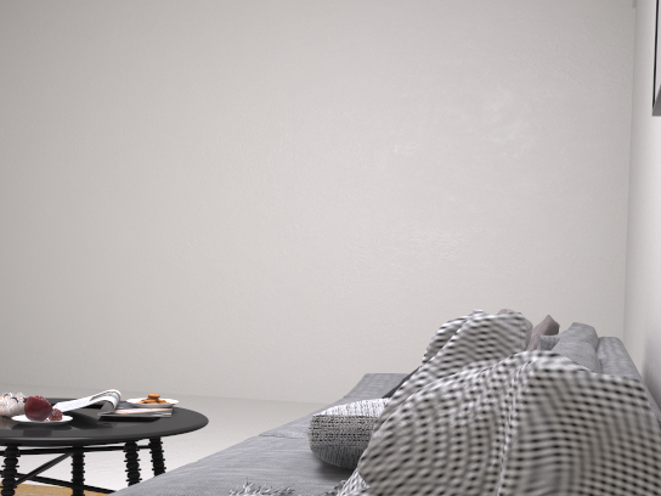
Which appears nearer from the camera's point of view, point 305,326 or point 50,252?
point 305,326

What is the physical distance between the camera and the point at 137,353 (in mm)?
8324

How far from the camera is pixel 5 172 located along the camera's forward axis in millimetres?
8664

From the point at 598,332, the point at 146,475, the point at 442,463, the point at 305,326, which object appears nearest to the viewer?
the point at 442,463

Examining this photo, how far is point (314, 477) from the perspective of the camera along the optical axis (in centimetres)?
228

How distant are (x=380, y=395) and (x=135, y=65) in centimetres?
499

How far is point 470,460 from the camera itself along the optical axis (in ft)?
5.03

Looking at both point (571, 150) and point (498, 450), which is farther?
point (571, 150)

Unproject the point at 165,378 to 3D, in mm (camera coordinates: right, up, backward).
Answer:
(-1252, -998, -8260)

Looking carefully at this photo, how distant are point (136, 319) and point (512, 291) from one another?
2.88 metres

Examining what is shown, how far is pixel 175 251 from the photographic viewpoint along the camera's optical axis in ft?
27.2

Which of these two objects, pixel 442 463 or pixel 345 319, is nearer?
pixel 442 463

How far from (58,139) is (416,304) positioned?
311 centimetres

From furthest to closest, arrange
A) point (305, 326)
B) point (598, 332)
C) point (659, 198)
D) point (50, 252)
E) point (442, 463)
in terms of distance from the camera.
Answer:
point (50, 252), point (305, 326), point (598, 332), point (659, 198), point (442, 463)

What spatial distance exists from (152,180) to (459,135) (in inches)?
94.1

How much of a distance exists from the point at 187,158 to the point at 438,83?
199cm

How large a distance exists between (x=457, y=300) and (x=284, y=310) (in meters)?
1.30

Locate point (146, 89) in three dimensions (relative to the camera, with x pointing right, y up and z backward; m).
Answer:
(-1.41, 1.22, -8.40)

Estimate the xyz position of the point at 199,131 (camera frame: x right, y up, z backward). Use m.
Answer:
(-0.99, 0.88, -8.28)

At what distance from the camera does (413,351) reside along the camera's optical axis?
7.81m

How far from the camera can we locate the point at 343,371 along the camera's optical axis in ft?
26.0

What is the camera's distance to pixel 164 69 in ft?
27.5

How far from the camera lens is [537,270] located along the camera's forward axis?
25.0 ft
